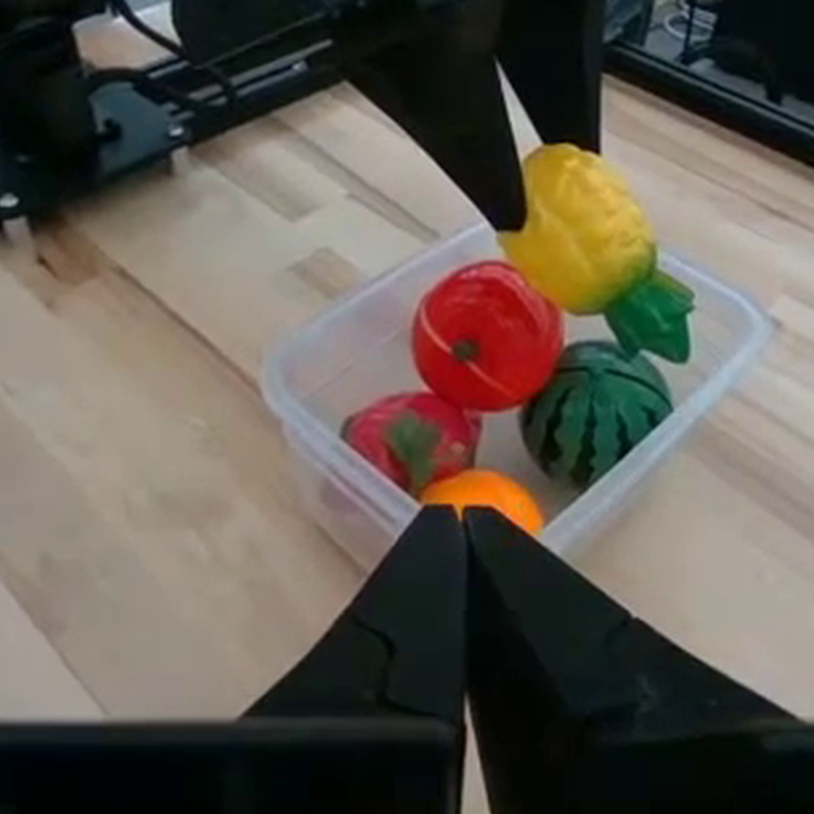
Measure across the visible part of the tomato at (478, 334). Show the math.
Real size ~ 5.6 cm
Edges: (428, 289), (538, 388)
Size in pixels = sqrt((538 - 428)**2 + (388 - 289)**2) = 148 px
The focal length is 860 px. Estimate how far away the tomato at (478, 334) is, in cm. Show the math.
Depth = focal length * real size / size in pixels = 860 * 5.6 / 148 = 32.5 cm
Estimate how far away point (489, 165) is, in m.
0.252
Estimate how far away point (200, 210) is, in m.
0.497
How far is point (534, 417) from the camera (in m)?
0.340
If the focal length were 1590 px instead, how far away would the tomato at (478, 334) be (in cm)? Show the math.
Depth = focal length * real size / size in pixels = 1590 * 5.6 / 148 = 60.2 cm
